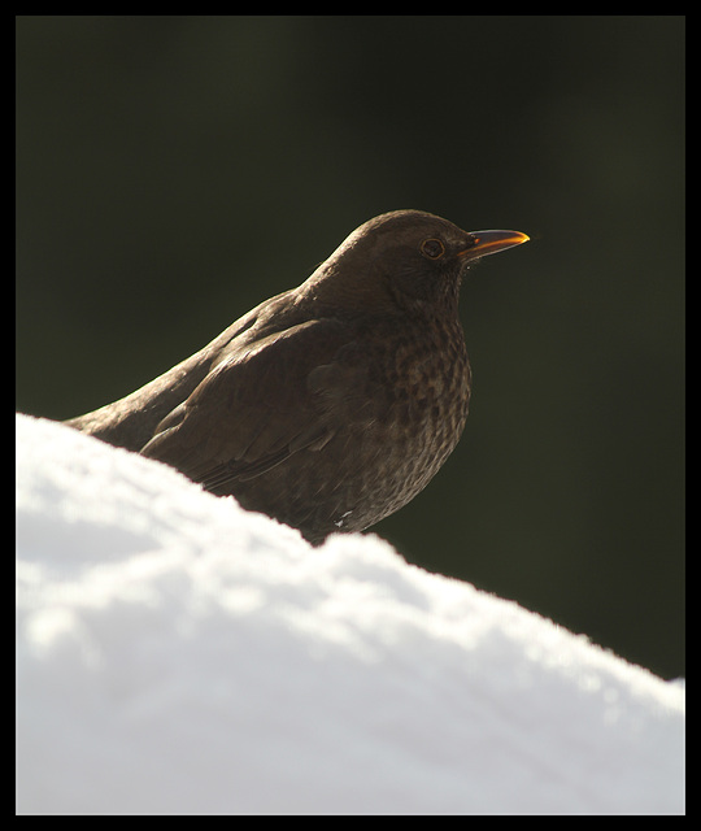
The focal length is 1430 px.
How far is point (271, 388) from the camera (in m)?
0.517
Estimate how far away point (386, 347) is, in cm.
51.3
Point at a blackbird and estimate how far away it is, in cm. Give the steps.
Position in the image: (323, 386)
Edge pixels: (187, 475), (526, 238)
Apparent size = √((526 - 187)² + (475 - 238)²) = 414 px
Actual size ≈ 15.0 cm
Depth = focal length × actual size / apparent size = 1430 × 15.0 / 414 = 51.8 cm
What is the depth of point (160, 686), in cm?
29.7
